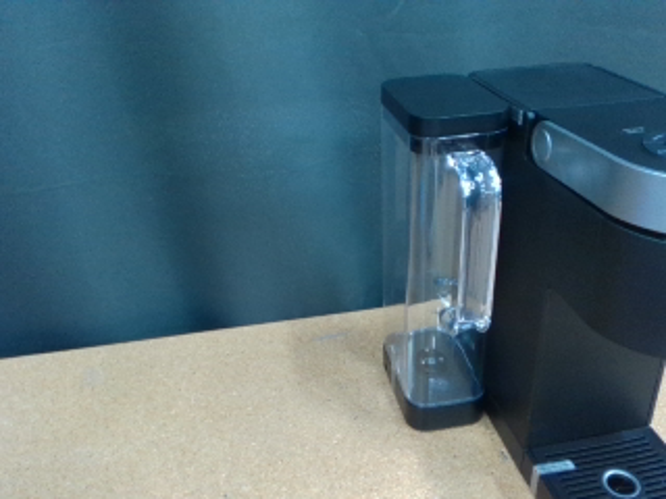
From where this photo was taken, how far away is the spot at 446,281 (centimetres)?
50.4 centimetres or so.
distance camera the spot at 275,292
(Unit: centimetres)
Close to 75.9 centimetres.
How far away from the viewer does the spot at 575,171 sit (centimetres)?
That's 40.5 centimetres.
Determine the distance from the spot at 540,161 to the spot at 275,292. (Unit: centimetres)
Looks like 39.7 centimetres.
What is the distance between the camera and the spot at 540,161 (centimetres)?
44.8 centimetres from the camera.
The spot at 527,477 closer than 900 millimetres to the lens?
yes
